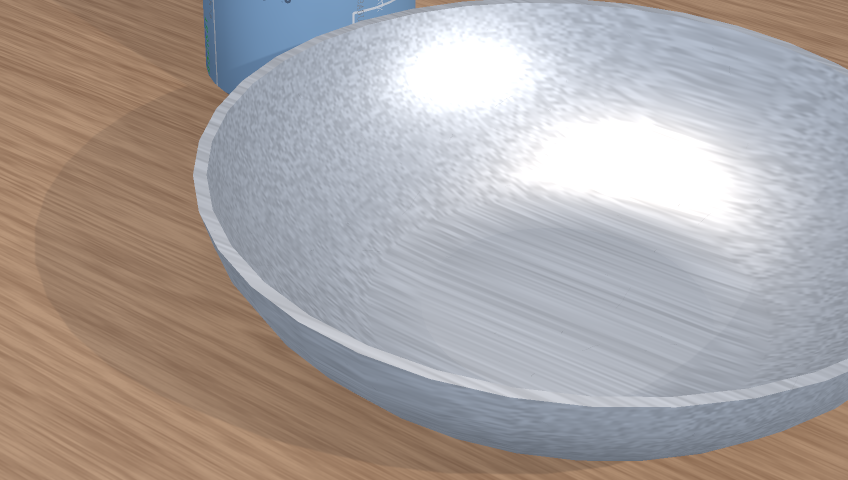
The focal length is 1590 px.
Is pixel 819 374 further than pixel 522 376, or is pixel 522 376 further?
pixel 522 376

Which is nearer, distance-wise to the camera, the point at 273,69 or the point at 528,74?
the point at 273,69

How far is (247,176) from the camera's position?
0.380m

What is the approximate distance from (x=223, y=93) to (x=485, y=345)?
0.486 feet

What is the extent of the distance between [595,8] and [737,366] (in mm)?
117

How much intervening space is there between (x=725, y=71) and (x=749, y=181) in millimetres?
32

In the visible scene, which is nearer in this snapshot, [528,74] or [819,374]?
[819,374]

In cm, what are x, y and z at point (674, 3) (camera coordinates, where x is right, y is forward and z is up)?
(8.6, 54.2, 8.1)

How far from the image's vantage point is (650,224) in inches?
16.40

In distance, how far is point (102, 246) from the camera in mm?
409

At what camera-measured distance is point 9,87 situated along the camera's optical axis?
0.478 meters

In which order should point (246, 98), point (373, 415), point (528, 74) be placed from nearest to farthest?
1. point (373, 415)
2. point (246, 98)
3. point (528, 74)

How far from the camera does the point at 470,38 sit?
433mm

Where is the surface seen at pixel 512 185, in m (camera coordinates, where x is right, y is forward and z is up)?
(0.024, 0.426, 0.015)

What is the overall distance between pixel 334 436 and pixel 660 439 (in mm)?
82

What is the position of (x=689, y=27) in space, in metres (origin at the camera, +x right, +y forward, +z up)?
(0.072, 0.428, 0.057)

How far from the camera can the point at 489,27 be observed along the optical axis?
1.421ft

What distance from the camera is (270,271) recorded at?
1.195ft

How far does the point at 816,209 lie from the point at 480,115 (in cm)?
9.4

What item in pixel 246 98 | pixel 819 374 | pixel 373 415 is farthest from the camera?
pixel 246 98

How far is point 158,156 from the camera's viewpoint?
1.467ft

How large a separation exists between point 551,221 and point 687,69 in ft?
0.189

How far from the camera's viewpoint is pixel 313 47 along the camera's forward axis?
40.8cm
